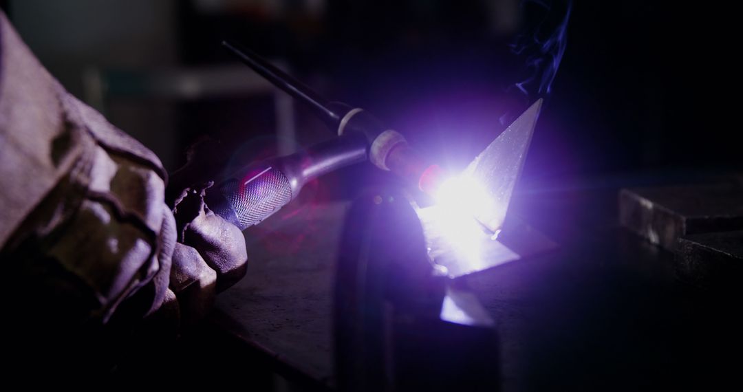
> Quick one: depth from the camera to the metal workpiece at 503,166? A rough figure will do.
591 millimetres
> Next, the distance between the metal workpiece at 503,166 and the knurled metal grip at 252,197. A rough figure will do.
188 millimetres
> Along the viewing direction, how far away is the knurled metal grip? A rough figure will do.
599 millimetres
